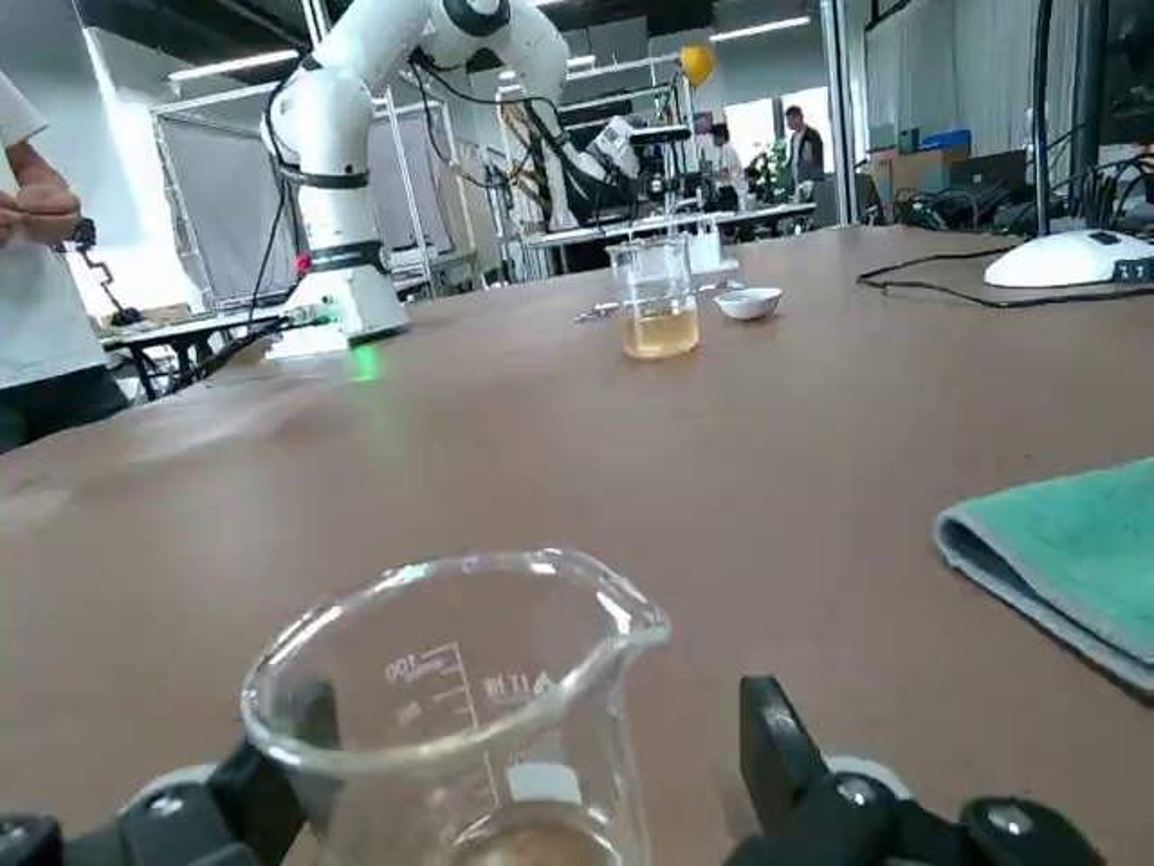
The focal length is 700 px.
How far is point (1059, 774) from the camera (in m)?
0.15
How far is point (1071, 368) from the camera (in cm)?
40.4
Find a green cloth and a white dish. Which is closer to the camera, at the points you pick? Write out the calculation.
Green cloth: pixel (1064, 545), depth: about 21.1 cm
White dish: pixel (743, 305), depth: about 70.5 cm
Depths: 21.1 < 70.5
Closer: green cloth
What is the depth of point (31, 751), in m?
0.22
